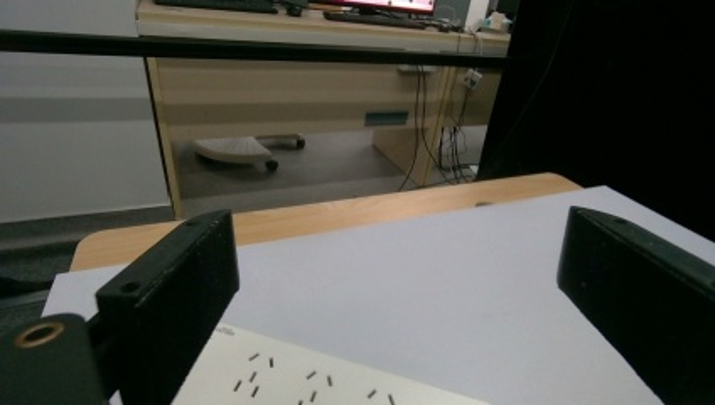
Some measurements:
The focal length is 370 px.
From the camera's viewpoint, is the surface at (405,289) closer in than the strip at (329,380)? No.
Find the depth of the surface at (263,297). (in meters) About 0.342 m from the camera.
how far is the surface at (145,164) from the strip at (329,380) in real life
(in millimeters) 1293 mm
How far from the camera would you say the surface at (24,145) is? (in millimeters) Around 1135 mm.
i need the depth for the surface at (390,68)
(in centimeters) 148.7 cm.
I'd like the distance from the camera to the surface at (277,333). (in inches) That's 12.3 in.
